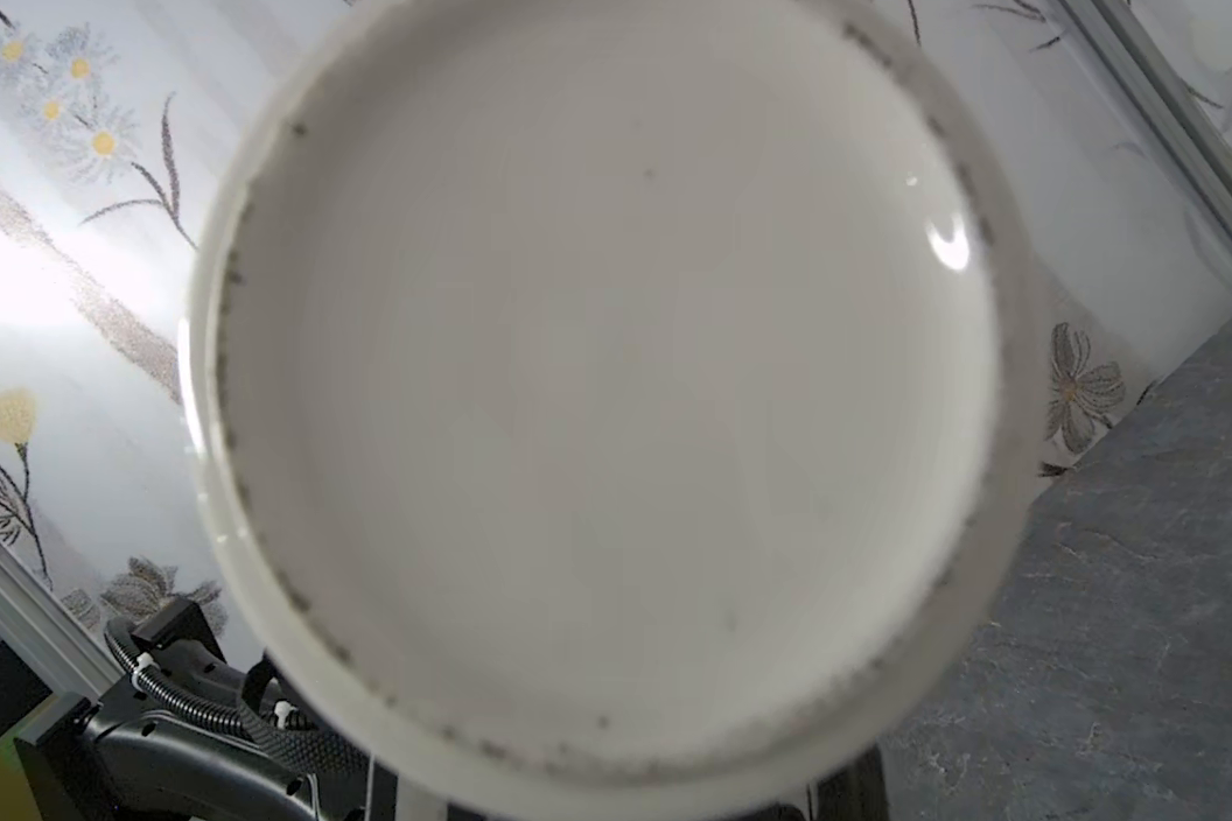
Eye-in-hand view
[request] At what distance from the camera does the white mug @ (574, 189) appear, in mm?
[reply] Around 65mm.
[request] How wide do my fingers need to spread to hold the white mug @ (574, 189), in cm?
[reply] Around 6.9cm.
